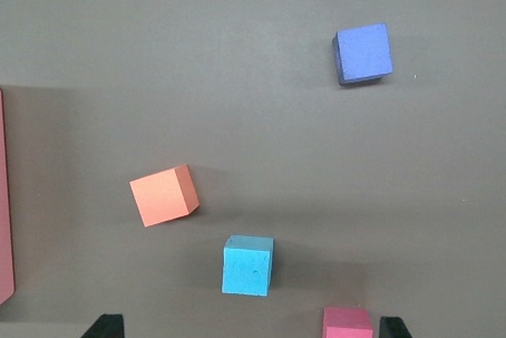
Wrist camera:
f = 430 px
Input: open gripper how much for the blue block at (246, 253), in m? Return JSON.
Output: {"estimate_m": 0.059}
